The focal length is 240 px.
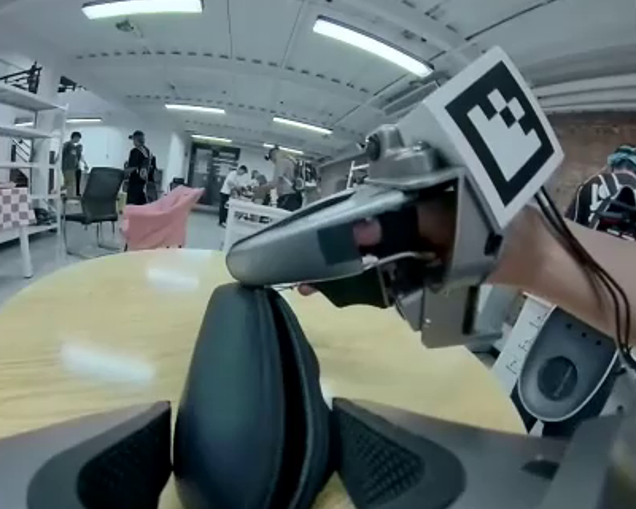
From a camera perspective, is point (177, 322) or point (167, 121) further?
point (167, 121)

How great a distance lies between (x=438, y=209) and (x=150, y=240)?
7.443ft

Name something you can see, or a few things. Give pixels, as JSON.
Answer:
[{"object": "glasses case", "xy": [253, 415]}]

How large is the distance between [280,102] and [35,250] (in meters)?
4.829

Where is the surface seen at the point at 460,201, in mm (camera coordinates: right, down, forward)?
(66, -25, 109)

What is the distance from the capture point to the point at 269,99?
4.401 metres

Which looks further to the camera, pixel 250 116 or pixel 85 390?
pixel 250 116

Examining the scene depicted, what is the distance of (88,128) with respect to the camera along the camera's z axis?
3.757 m

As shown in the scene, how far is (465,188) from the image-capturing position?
108 mm

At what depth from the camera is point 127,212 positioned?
1699 mm

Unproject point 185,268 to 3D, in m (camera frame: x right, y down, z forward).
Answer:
(-0.217, 0.019, 0.356)

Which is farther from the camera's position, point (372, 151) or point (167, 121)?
point (167, 121)

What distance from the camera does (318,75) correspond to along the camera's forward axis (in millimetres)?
3359

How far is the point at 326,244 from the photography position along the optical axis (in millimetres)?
126

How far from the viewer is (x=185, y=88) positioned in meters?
3.849

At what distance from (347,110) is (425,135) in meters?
5.125

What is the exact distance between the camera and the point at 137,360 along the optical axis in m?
0.142

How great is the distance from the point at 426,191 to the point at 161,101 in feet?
20.508
